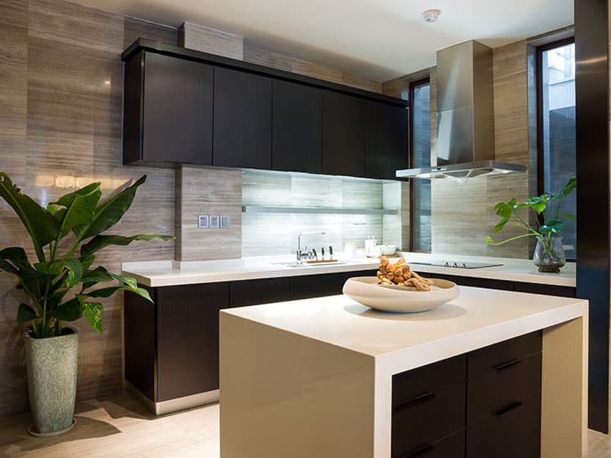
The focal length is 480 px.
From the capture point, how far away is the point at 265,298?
3560mm

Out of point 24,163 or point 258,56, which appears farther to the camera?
point 258,56

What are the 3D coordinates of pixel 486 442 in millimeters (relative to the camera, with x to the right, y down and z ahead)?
(666, 788, 1757)

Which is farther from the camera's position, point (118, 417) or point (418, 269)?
point (418, 269)

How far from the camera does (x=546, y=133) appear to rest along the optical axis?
3.97m

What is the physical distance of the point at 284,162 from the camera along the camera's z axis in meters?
3.96

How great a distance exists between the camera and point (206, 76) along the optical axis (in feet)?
11.6

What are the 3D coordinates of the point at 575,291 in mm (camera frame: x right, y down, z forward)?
(1691, 394, 2978)

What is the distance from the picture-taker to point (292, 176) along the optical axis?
443cm

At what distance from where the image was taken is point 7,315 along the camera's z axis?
3.13 metres

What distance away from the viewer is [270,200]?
14.3ft

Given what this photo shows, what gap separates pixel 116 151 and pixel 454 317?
9.22ft

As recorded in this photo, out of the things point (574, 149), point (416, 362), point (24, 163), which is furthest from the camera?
point (574, 149)

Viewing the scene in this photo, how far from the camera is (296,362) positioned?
146 centimetres

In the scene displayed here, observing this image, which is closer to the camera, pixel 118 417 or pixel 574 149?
pixel 118 417

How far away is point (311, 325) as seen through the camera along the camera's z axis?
1574mm

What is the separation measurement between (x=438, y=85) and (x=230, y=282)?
259 centimetres

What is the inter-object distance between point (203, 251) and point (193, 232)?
17 cm

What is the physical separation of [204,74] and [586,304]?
2.84 meters

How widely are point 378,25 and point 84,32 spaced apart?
218 cm

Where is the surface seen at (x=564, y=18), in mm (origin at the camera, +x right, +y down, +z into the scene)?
(1941, -1580, 3573)

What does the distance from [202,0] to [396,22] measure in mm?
1474

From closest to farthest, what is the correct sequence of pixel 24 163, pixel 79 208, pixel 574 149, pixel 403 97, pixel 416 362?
pixel 416 362
pixel 79 208
pixel 24 163
pixel 574 149
pixel 403 97
